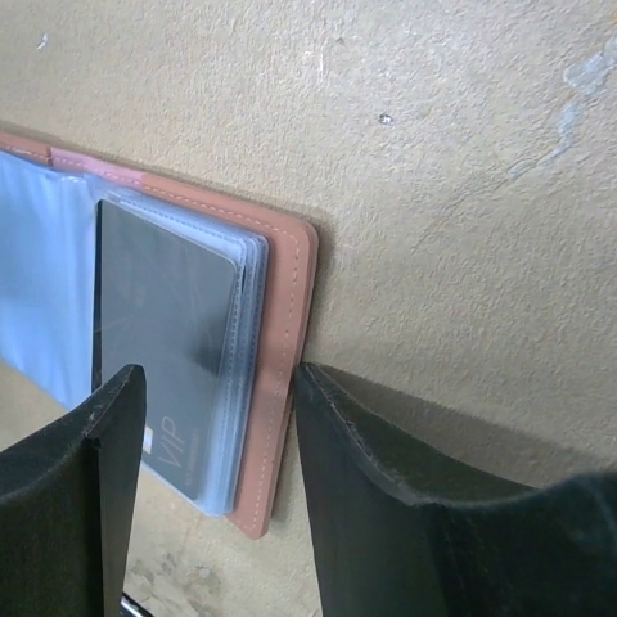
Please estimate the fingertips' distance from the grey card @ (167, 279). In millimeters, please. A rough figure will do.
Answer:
31 mm
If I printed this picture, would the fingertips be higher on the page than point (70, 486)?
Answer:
yes
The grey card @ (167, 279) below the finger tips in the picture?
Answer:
no
